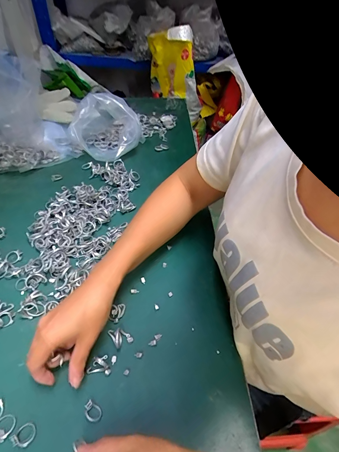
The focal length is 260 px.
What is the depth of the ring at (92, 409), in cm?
29.2
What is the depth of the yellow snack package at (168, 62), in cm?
148.2
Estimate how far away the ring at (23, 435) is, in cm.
27.7
